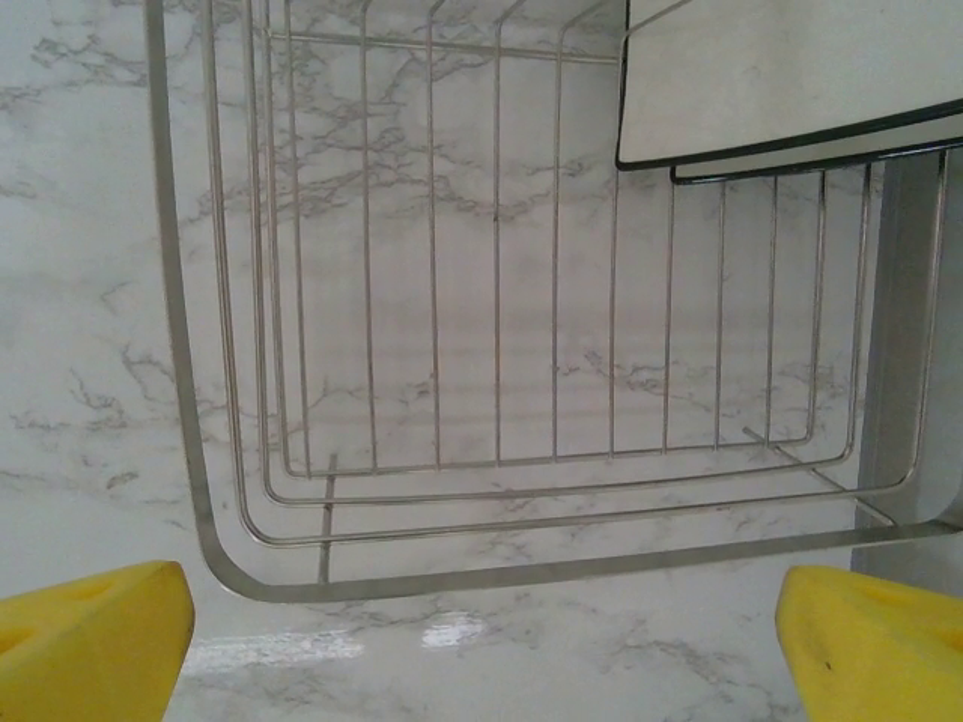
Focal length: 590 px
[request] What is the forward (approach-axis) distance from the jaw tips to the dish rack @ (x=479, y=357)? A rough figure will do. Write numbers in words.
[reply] Two hundred thirteen millimetres
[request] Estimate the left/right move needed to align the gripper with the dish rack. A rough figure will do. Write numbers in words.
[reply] Four millimetres left
